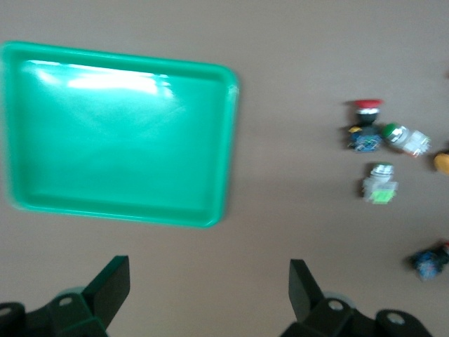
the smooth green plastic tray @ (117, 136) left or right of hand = left
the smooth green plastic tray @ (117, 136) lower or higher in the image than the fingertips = higher
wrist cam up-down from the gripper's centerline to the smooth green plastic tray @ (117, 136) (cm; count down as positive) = -9.4
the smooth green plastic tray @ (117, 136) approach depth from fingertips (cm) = 27.1
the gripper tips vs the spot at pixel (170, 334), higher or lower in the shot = higher
